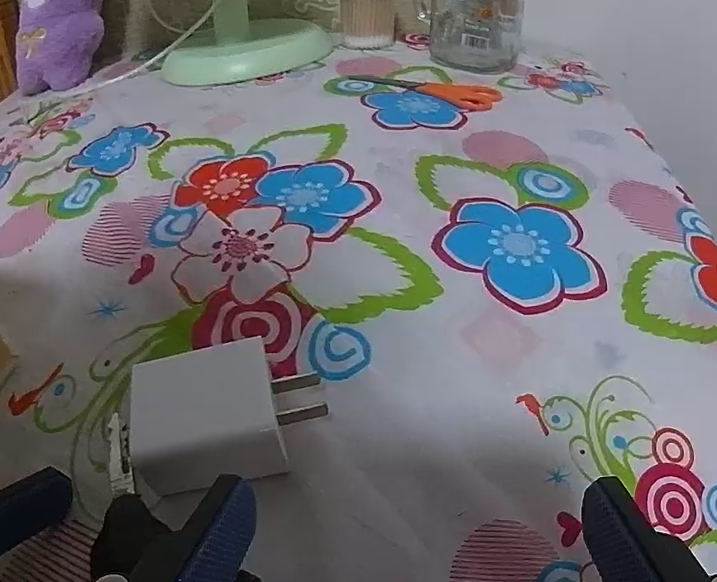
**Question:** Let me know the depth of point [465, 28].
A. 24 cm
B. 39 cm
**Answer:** B.

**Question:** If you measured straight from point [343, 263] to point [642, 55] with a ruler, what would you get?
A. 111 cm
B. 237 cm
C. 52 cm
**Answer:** C.

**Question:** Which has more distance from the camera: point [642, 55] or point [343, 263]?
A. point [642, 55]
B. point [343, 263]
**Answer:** A.

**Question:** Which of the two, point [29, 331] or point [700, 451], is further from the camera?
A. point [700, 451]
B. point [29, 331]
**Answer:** B.

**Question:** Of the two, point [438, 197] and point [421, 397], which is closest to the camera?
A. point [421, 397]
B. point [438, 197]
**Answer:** A.

